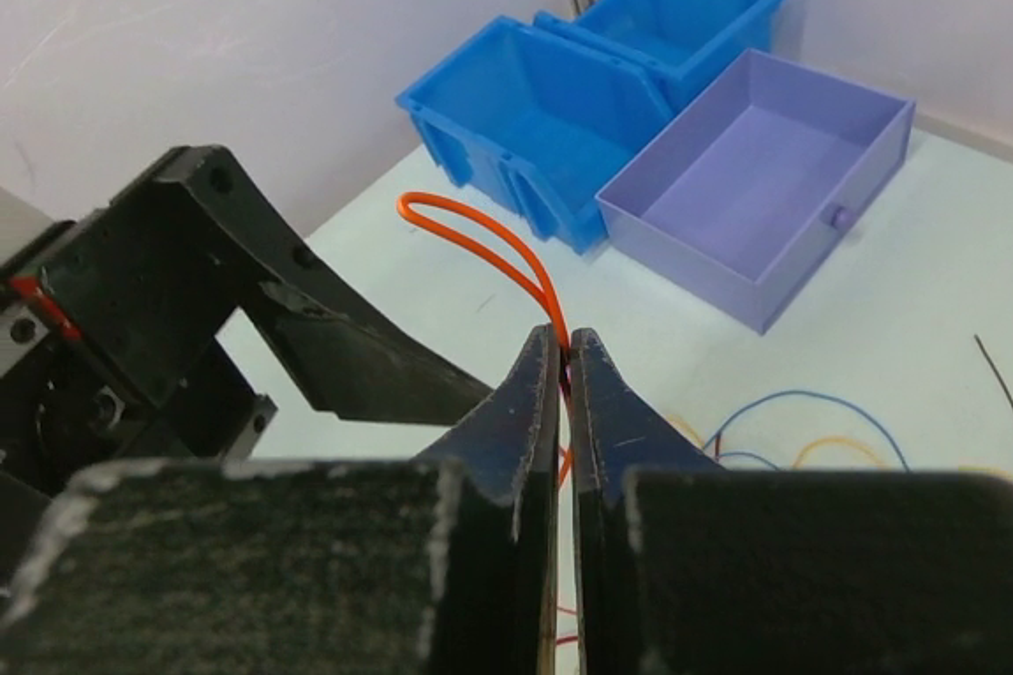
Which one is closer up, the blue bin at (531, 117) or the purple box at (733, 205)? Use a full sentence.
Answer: Comparing the blue bin at (531, 117) with the purple box at (733, 205), the nearer to the camera is the purple box.
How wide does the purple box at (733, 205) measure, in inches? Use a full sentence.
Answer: Width-wise, the purple box at (733, 205) comes in at 9.3 in.
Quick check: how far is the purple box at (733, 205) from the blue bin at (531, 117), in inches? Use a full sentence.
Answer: The blue bin at (531, 117) lies at a distance from the purple box at (733, 205) of about 10.6 in.
